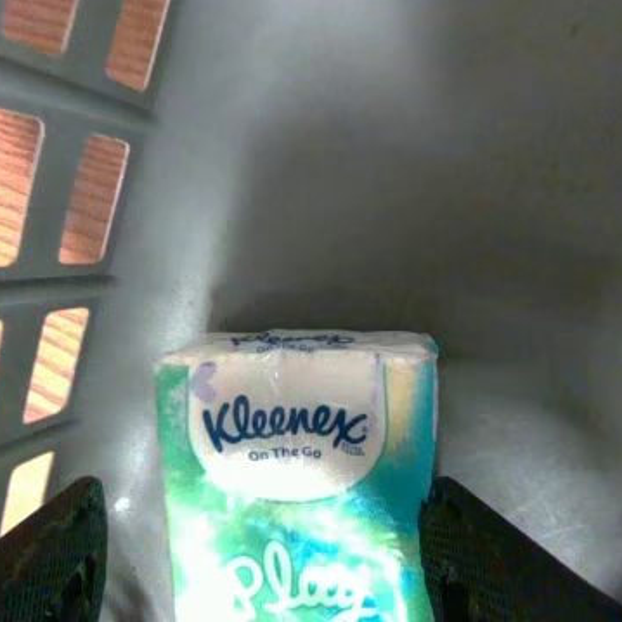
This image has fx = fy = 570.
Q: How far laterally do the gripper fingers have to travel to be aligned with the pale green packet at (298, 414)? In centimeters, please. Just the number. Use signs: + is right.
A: 0.8
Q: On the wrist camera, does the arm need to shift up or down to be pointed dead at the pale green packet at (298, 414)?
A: up
